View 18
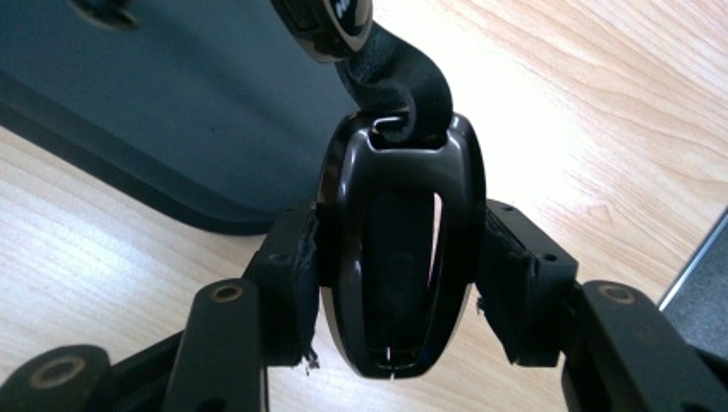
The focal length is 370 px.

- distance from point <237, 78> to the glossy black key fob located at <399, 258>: 18 centimetres
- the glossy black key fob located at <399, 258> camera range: 8 centimetres
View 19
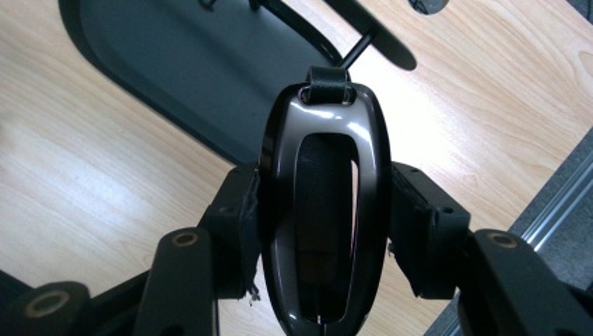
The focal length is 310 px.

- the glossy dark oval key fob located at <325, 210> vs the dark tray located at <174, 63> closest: the glossy dark oval key fob
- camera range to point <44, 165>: 32 centimetres
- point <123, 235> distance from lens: 33 centimetres
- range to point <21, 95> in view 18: 21 centimetres
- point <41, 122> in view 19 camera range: 31 centimetres
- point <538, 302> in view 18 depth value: 7 centimetres
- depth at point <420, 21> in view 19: 32 centimetres
